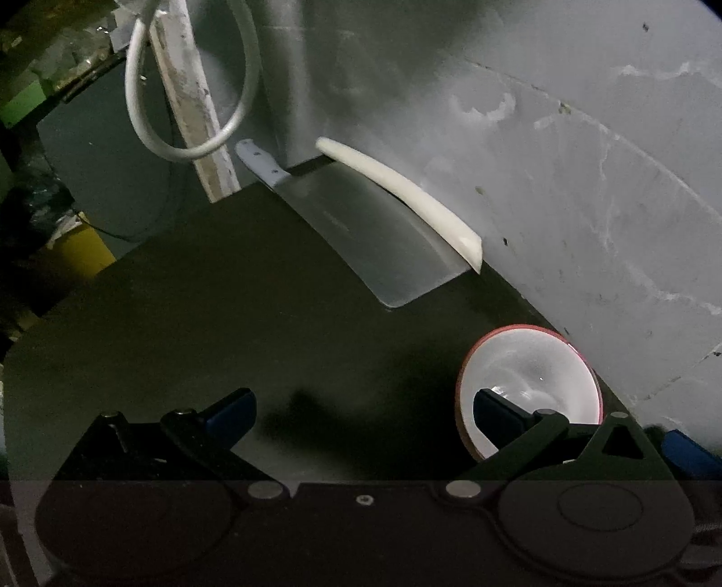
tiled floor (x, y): no tiled floor visible
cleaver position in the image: (361, 226)
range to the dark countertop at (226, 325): 9.0 inches
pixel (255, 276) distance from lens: 10.0 inches
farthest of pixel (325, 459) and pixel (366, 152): pixel (366, 152)
